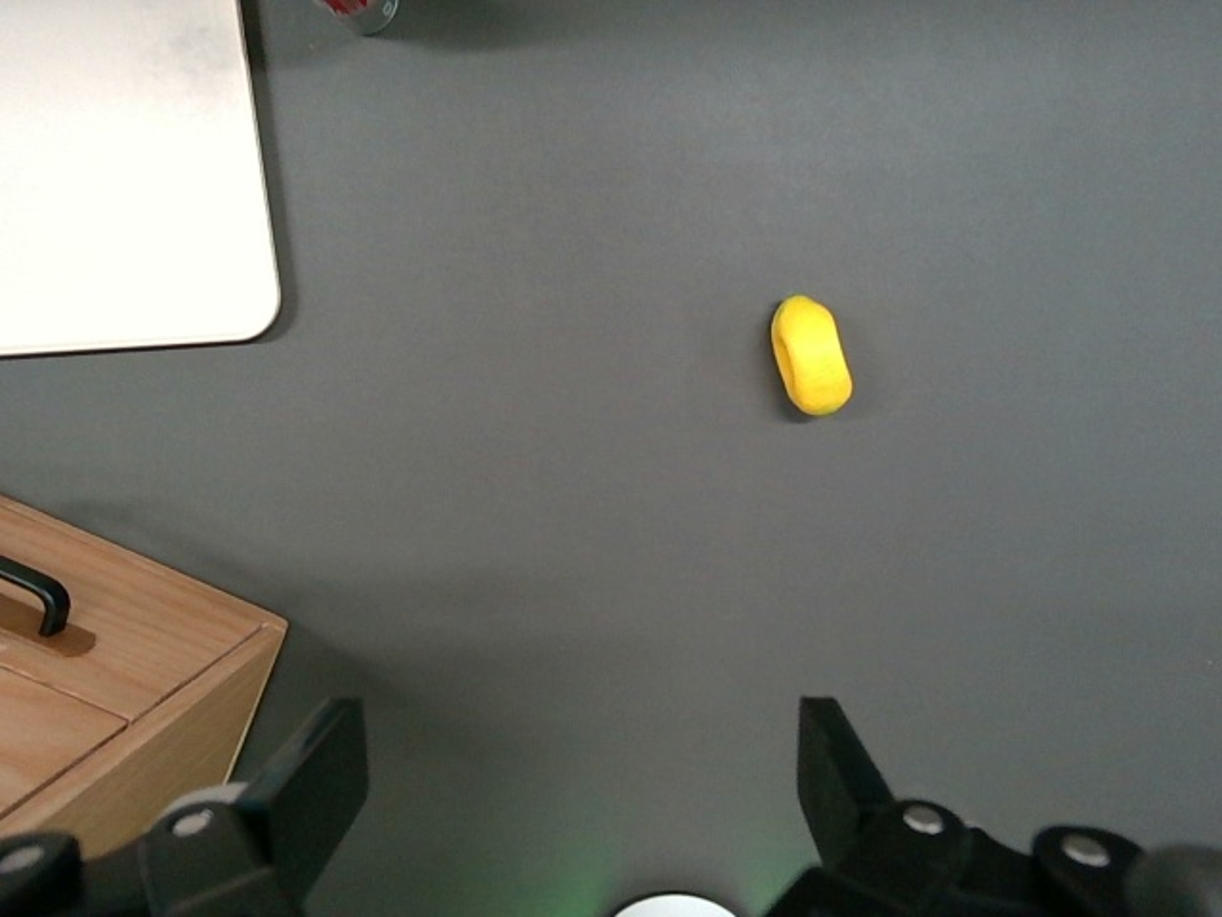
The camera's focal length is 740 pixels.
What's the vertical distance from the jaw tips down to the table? 407 millimetres
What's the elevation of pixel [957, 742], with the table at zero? 0 millimetres
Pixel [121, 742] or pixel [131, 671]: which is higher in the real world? pixel [121, 742]
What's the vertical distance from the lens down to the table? 551 millimetres
